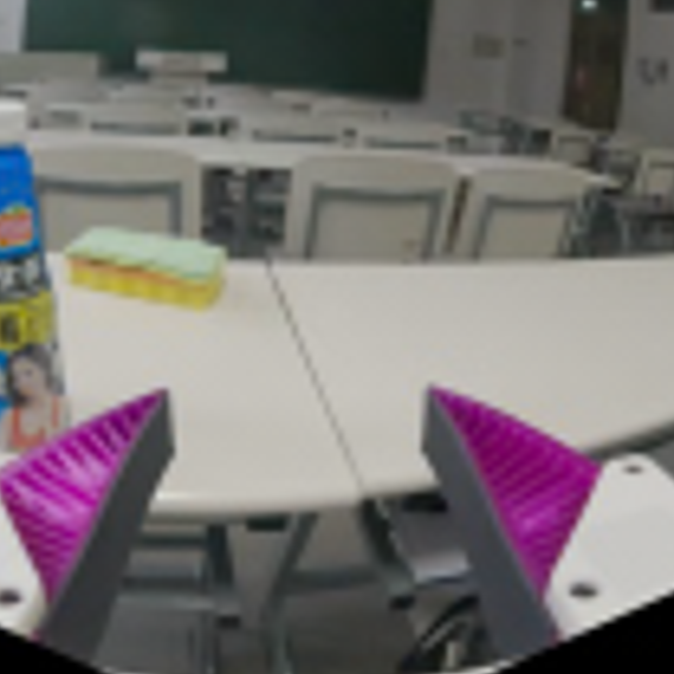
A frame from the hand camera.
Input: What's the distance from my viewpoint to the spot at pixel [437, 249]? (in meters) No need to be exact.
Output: ~1.46 meters.
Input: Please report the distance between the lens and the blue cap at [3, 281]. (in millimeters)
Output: ~242 millimeters.
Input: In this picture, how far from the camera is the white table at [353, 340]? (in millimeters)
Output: ~492 millimeters.
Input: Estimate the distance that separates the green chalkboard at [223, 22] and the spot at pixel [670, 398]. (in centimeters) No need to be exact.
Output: ~580 centimeters.
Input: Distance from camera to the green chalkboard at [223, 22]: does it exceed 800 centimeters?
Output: No.
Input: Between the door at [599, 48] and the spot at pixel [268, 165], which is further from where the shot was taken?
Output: The door at [599, 48].
